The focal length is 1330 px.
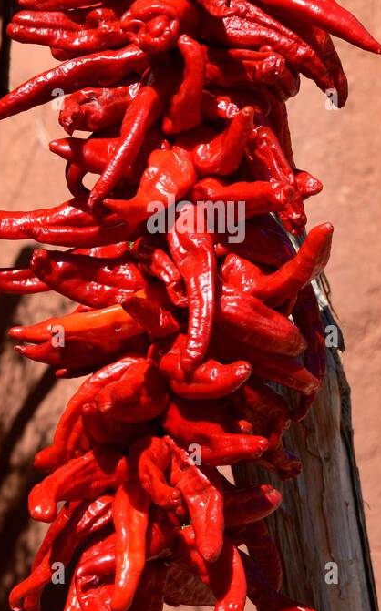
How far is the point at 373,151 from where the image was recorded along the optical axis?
359 cm

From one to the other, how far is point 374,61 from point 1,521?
5.65 feet

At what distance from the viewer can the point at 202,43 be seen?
1.24 m

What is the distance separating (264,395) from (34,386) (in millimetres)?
2756

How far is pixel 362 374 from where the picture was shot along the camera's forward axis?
3.60 meters

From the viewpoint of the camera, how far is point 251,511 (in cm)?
122

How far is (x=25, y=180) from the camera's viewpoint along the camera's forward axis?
3.87 metres

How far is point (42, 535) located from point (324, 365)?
9.05 ft

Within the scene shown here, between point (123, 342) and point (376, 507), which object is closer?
point (123, 342)

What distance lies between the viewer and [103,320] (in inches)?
47.1

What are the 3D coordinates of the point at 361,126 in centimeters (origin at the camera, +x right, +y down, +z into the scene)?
(46, -48, 359)

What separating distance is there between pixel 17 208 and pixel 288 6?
2679mm

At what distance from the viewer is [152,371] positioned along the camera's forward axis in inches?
46.5

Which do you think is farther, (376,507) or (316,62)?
(376,507)

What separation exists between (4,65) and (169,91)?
1328mm

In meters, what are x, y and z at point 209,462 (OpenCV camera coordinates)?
(0.02, 0.14, 1.18)

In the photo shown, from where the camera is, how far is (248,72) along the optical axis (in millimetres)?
1221

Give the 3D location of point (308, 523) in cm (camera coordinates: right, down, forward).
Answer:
(17, 31, 193)

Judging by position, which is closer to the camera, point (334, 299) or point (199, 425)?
point (199, 425)

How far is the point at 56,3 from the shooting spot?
1.29 m

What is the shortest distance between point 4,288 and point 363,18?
251 cm
